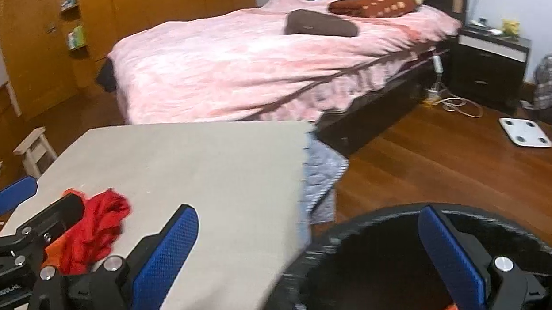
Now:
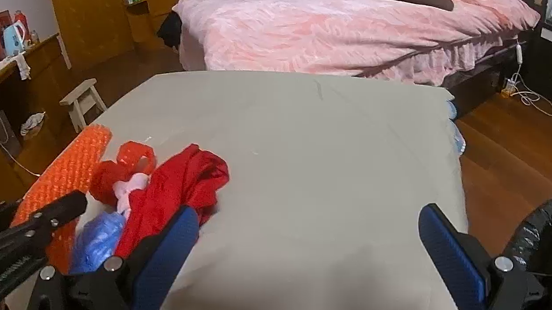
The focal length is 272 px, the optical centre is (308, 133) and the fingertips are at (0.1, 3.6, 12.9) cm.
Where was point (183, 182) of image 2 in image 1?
[95, 215]
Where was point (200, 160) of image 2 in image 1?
[108, 198]
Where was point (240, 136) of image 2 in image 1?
[141, 180]
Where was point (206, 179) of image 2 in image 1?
[113, 211]
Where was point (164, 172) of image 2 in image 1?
[85, 208]
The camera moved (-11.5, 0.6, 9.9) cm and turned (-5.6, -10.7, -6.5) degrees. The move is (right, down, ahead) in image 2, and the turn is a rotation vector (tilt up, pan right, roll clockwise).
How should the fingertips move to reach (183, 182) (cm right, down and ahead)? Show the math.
Match in image 1: (95, 215)
Lens distortion: too large to triangulate
Depth ≈ 19.3 cm
Right of the camera ≈ -9.8 cm
Down from the camera ≈ 3.9 cm
Offset = (right, down, depth) − fingertips = (-9.8, 3.9, 19.3) − (0.1, 3.6, 12.9) = (-9.9, 0.3, 6.4) cm
Would the fingertips close on that exact spot? no
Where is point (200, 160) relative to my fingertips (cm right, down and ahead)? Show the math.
Match in image 1: (108, 198)
Lens distortion: too large to triangulate
Depth ≈ 22.3 cm
Right of the camera ≈ -9.4 cm
Down from the camera ≈ 2.3 cm
Offset = (right, down, depth) − fingertips = (-9.4, 2.3, 22.3) − (0.1, 3.6, 12.9) = (-9.5, -1.3, 9.4) cm
Would the fingertips close on that exact spot? no
